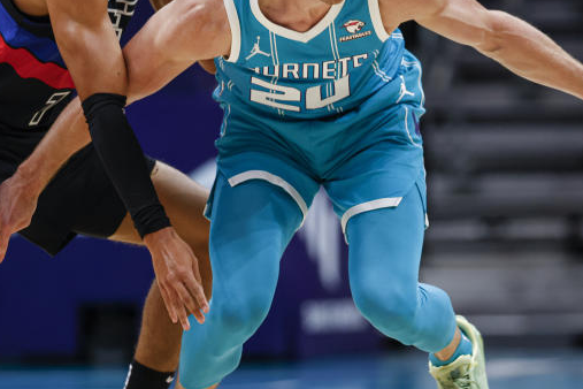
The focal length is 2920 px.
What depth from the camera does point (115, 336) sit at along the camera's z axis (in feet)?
54.1

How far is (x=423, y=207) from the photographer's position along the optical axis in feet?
26.7

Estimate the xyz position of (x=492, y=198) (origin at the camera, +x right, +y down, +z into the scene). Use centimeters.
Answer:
(139, 3, 2016)

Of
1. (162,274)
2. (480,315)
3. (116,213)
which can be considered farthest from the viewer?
(480,315)

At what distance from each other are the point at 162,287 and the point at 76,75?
0.70 m

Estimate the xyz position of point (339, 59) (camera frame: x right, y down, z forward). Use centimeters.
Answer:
(13, -36, 778)

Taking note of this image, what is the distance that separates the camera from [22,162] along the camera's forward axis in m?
8.31

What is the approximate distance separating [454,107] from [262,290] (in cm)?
1387

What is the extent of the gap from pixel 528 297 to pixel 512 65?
1161 cm

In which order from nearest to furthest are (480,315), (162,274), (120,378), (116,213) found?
1. (162,274)
2. (116,213)
3. (120,378)
4. (480,315)

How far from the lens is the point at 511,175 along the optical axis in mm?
21152

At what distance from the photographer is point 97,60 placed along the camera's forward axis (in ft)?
24.8

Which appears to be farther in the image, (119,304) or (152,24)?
(119,304)

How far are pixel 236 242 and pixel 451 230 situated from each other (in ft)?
43.2

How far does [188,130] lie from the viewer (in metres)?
15.9

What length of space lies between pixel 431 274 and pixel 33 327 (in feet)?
13.7

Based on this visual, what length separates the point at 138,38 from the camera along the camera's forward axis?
7.66 metres

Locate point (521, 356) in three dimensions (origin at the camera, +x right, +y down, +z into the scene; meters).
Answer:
(1.40, 0.99, 17.86)

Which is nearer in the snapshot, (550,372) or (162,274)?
(162,274)

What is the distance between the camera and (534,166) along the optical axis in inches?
831

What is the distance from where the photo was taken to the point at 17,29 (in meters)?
8.17

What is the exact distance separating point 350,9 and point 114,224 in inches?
49.1

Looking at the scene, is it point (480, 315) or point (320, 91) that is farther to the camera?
point (480, 315)
